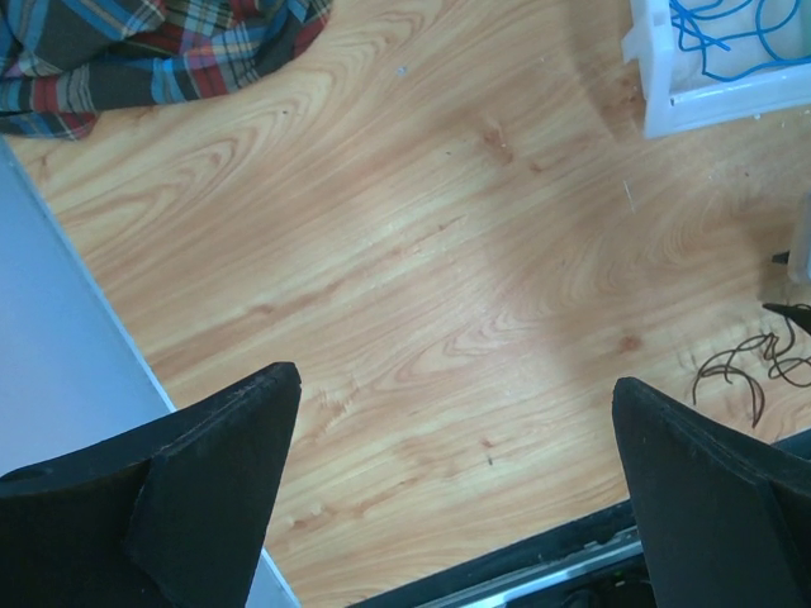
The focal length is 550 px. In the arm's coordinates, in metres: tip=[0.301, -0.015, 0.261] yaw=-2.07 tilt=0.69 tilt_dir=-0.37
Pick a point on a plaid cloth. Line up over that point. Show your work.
Plaid cloth: pixel (22, 63)
Spot straight below the gripper: (494, 271)
Gap right in the picture ≈ -0.314 m
Gap up in the picture ≈ 0.133 m
Picture right, in the arm's axes = (cos(yaw), sin(yaw)) = (cos(-2.07), sin(-2.07)) = (-0.479, -0.878)
Picture up, in the arm's axes = (-sin(yaw), cos(yaw)) = (0.878, -0.479)
Move = gap right × picture right + gap up × picture up = -0.314 × (-0.479, -0.878) + 0.133 × (0.878, -0.479) = (0.267, 0.212) m
New position = tip + move = (0.301, -0.015) + (0.267, 0.212) = (0.568, 0.197) m
Distance to move = √(0.267² + 0.212²) = 0.341 m
Lined up already (within 0.02 m)? 0.341 ≥ 0.02, so no
